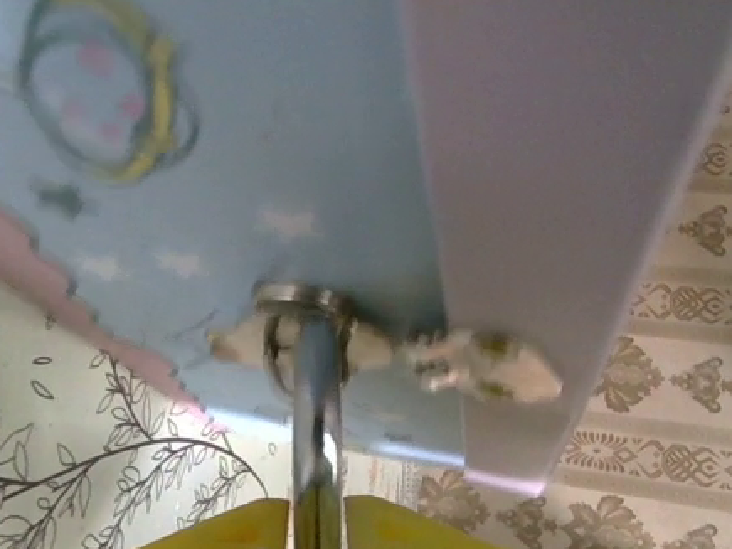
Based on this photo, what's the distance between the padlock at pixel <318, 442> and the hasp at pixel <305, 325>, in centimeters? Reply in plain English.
~1.4 centimeters
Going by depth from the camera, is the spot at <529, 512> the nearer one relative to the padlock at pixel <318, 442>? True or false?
false
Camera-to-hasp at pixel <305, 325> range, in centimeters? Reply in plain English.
Its depth is about 7.5 centimeters.
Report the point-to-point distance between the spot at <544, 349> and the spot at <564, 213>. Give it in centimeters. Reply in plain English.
Straight line: 2.6 centimeters.
